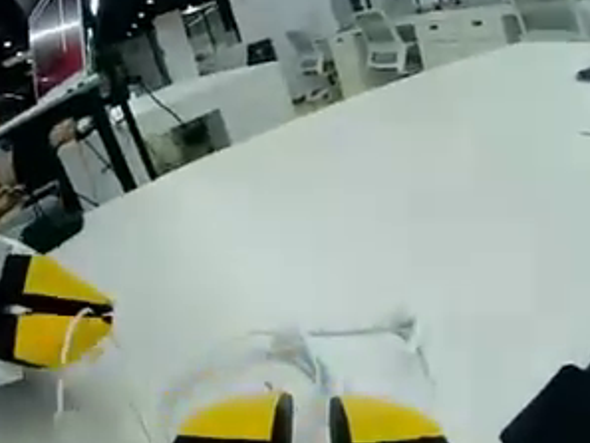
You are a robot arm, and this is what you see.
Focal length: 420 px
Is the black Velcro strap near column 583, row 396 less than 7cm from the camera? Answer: no
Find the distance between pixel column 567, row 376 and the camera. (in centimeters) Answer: ~12.7cm
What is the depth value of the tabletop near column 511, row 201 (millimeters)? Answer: ~255mm
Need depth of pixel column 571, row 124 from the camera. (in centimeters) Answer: ~33.9cm
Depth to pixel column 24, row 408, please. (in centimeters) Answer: ~20.9cm
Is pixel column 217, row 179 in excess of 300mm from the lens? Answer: yes
